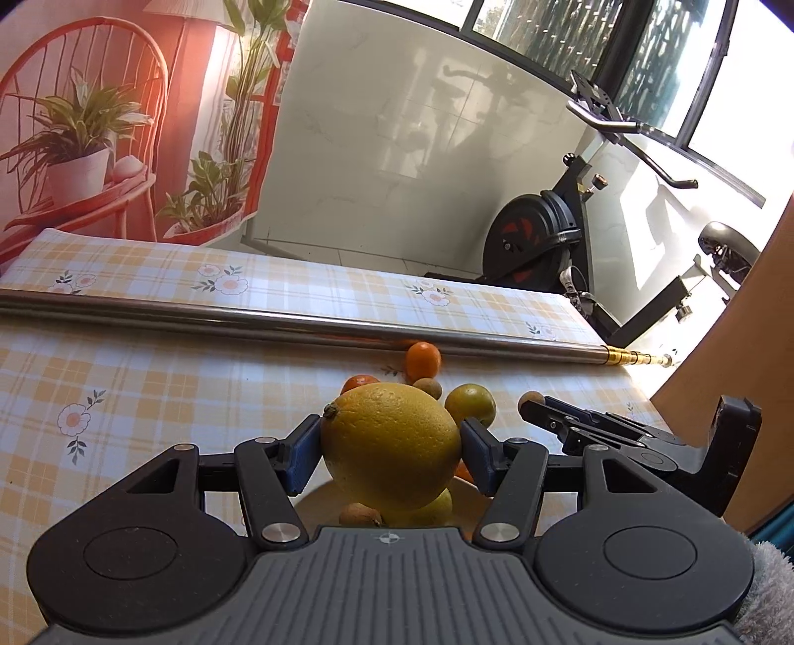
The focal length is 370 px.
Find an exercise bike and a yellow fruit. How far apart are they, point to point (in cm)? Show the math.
Exercise bike: at (536, 247), depth ≈ 119.0 cm
Yellow fruit: at (390, 442), depth ≈ 12.0 cm
Gap in the image plane ≈ 61.0 cm
Depth gap = 119.0 - 12.0 = 107.0 cm
Total distance = sqrt(gap in the image plane^2 + depth gap^2) = sqrt(61.0^2 + 107.0^2) = 123.2 cm
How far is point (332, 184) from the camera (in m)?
1.30
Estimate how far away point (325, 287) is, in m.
0.44
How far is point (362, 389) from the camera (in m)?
0.14
